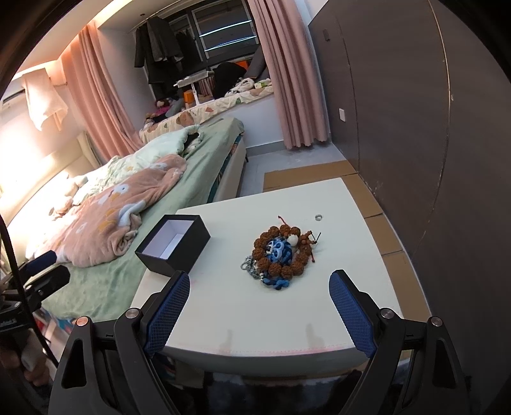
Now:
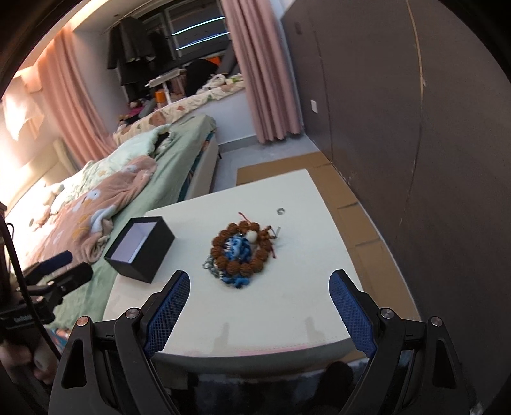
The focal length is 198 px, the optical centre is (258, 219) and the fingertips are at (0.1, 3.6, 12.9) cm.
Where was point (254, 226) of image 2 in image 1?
[295, 230]
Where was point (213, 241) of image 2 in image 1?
[255, 243]
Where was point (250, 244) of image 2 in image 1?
[292, 247]
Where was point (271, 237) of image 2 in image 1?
[311, 242]
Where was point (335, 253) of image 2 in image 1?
[370, 262]
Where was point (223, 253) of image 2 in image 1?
[265, 254]
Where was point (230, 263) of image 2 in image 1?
[272, 265]
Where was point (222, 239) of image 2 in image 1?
[264, 242]
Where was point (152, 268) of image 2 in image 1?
[187, 266]
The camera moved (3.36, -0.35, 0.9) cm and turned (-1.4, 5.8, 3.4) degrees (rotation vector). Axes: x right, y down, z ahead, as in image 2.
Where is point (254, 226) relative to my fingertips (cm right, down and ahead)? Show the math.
Match in image 1: (295, 230)
Lens distortion: small
With the camera's turn undone = (295, 230) rotated by (1.4, -5.8, -3.4) degrees = (275, 223)
Shift in x = 275 - 254 = 21 px
Pixels from centre = 275 - 258 = 17 px
Depth = (focal length * move right - pixels from centre * move ahead) / shift = (198 * 3.36 - 17 * 0.9) / 21 = (665.28 - 15.3) / 21 = 649.98 / 21 = 31.0 cm
Right of the camera = (x - centre x) * depth / focal length = (254 - 258) * 31.0 / 198 = -0.6 cm
Down from the camera = (y - centre y) * depth / focal length = (226 - 219) * 31.0 / 198 = 1.1 cm
From the fingertips = (right, down, depth) - fingertips = (-0.6, 1.1, 31.0) - (0.1, 3.6, 12.9) = (-0.7, -2.5, 18.1) cm
Would closing now pinch that exact spot? no
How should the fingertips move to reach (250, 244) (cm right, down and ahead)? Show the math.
Match in image 1: (292, 247)
Lens distortion: small
With the camera's turn undone = (292, 247) rotated by (1.4, -5.8, -3.4) degrees = (273, 240)
Shift in x = 273 - 250 = 23 px
Pixels from centre = 273 - 258 = 15 px
Depth = (focal length * move right - pixels from centre * move ahead) / shift = (198 * 3.36 - 15 * 0.9) / 23 = (665.28 - 13.5) / 23 = 651.78 / 23 = 28.3 cm
Right of the camera = (x - centre x) * depth / focal length = (250 - 258) * 28.3 / 198 = -1.1 cm
Down from the camera = (y - centre y) * depth / focal length = (244 - 219) * 28.3 / 198 = 3.6 cm
From the fingertips = (right, down, depth) - fingertips = (-1.1, 3.6, 28.3) - (0.1, 3.6, 12.9) = (-1.2, 0.0, 15.4) cm
Would closing now pinch that exact spot? no
